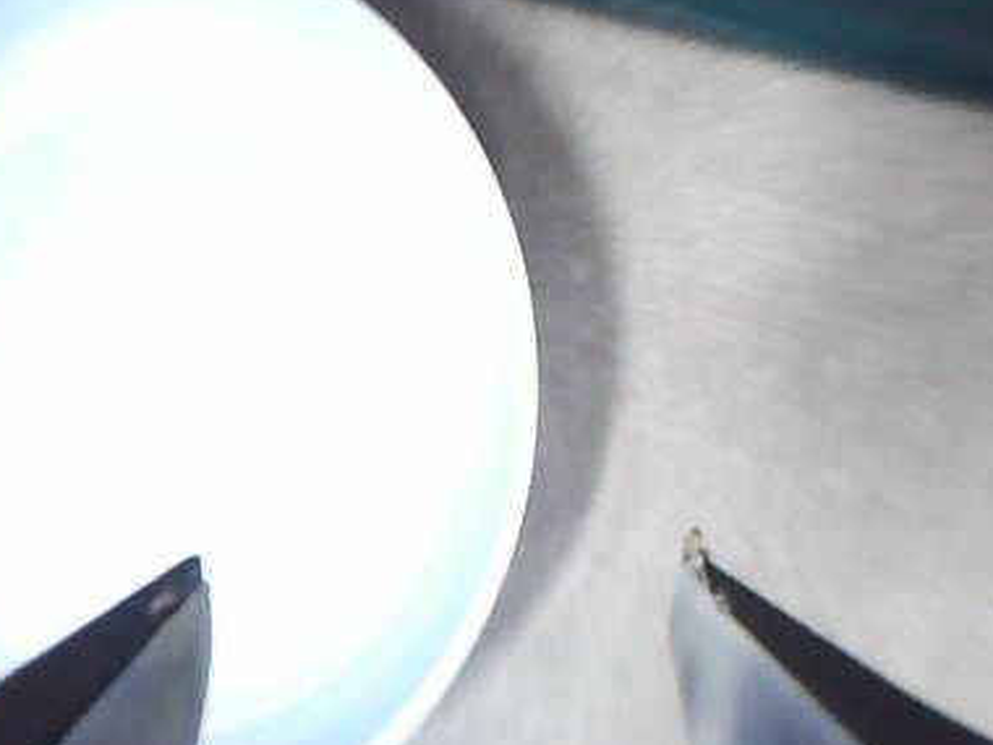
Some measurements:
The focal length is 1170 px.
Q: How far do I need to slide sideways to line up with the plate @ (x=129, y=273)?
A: 3.0 inches left
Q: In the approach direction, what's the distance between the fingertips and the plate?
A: 6.6 inches
